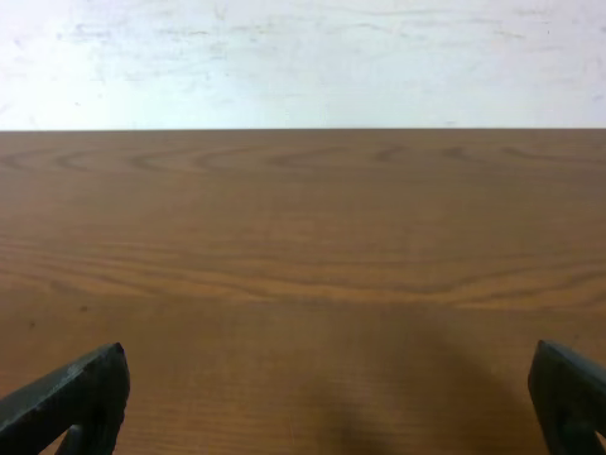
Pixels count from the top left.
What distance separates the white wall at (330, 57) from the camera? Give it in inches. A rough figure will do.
21 in.

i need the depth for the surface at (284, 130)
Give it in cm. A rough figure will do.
61 cm.

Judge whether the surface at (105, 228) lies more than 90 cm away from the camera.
No.

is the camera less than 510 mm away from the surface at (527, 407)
Yes.

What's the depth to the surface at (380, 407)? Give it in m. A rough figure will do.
0.25 m.

